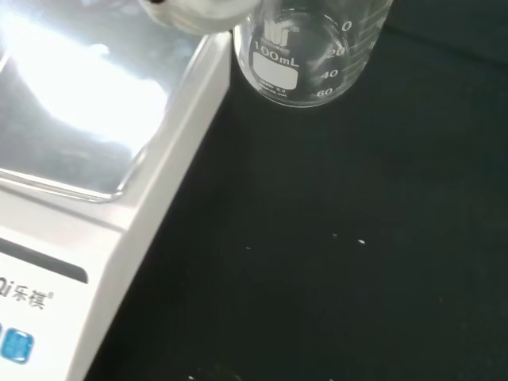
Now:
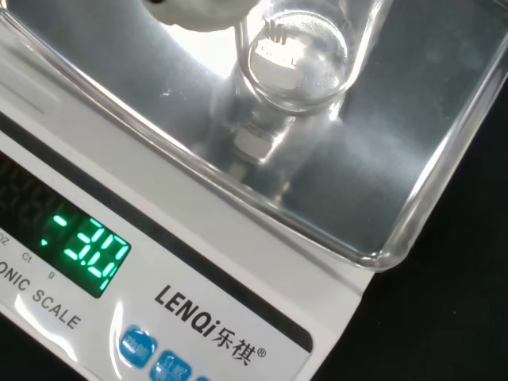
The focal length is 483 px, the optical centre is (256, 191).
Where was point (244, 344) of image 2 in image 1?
[37, 293]
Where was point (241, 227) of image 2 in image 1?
[17, 206]
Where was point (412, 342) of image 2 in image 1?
[214, 277]
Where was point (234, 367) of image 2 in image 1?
[32, 313]
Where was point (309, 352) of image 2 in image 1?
[86, 282]
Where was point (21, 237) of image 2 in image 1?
out of view
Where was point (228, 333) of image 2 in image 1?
[22, 288]
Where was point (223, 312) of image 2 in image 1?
[14, 273]
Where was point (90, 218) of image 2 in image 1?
out of view
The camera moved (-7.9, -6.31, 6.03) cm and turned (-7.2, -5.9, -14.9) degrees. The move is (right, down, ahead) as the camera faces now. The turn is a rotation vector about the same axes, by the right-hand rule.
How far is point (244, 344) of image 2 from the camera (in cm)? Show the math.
Same point in image 1: (37, 293)
Lens distortion: small
With the camera's turn undone = (37, 293) rotated by (7.2, 5.9, 14.9) degrees = (86, 179)
Shift in y = 179 − 344 = -165 px
Pixels from centre = 179 − 191 = -12 px
Depth = (focal length × move down − pixels from centre × move ahead) ÷ shift = (483 × (-6.31) − (-12) × 6.03) ÷ (-165) = (-3047.73 − (-72.36)) ÷ (-165) = -2975.37 ÷ (-165) = 18.0 cm
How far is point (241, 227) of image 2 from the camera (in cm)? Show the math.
Same point in image 1: (17, 206)
Lens distortion: small
With the camera's turn undone = (17, 206) rotated by (7.2, 5.9, 14.9) degrees = (85, 93)
Shift in x = 85 − 241 = -156 px
Pixels from centre = 85 − 256 = -171 px
Depth = (focal length × move right − pixels from centre × move ahead) ÷ shift = (483 × (-7.9) − (-171) × 6.03) ÷ (-156) = (-3815.7 − (-1031.13)) ÷ (-156) = -2784.57 ÷ (-156) = 17.8 cm
